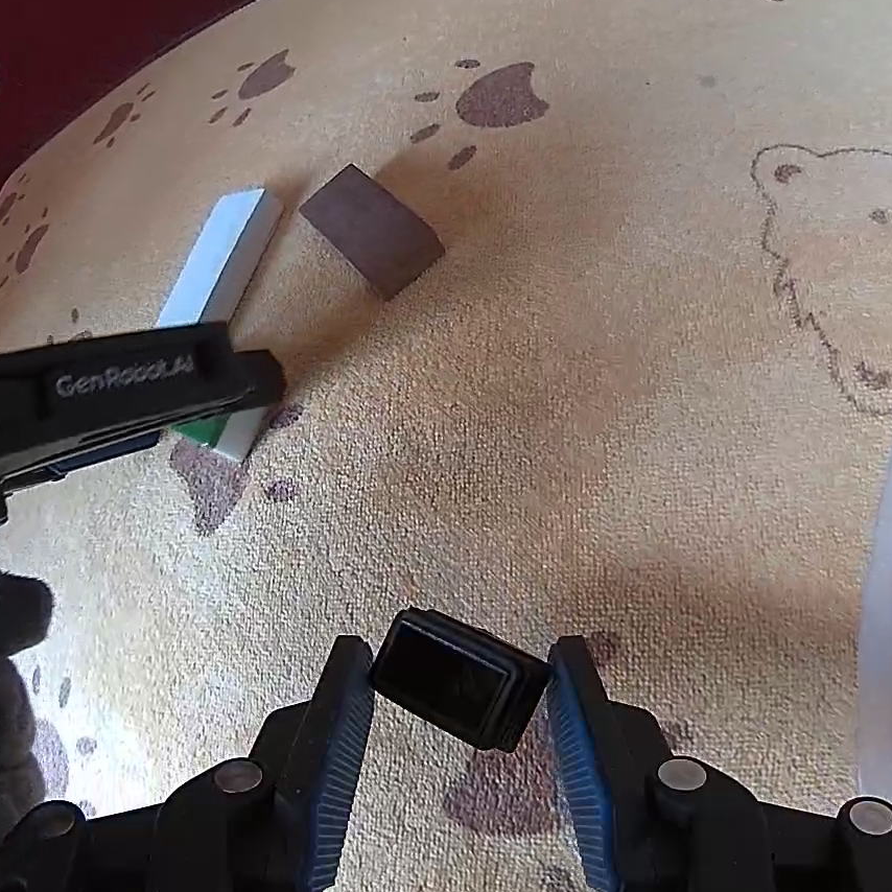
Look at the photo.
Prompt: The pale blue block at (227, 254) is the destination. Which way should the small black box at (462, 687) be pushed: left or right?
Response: left

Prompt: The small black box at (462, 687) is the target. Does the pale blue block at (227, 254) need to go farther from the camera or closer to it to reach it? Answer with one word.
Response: closer

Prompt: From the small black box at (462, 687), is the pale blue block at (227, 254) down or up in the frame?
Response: up

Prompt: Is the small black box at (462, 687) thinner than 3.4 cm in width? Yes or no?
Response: Yes

